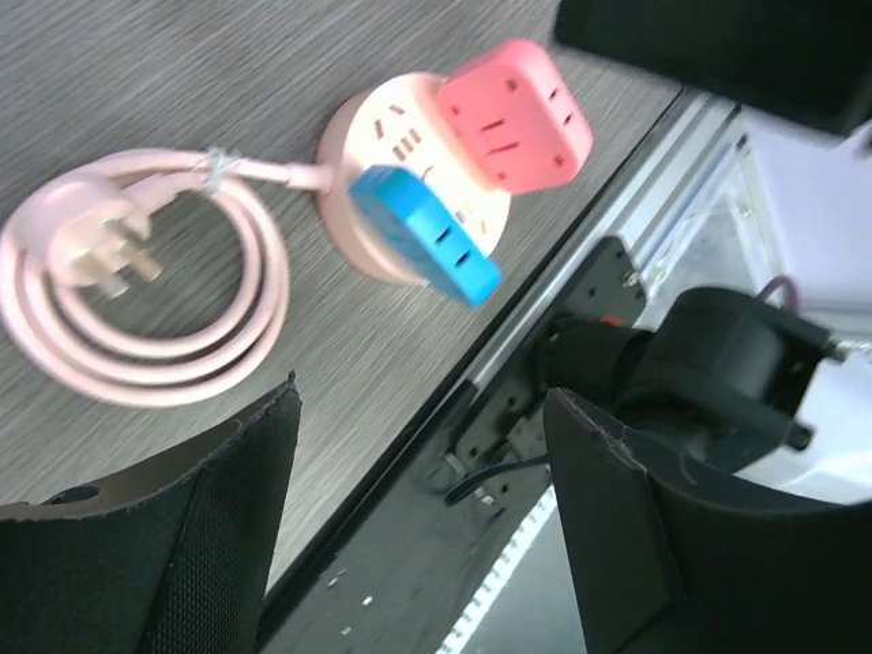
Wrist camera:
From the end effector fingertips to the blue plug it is 77mm.
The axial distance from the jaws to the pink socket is 138mm.
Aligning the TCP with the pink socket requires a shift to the right.
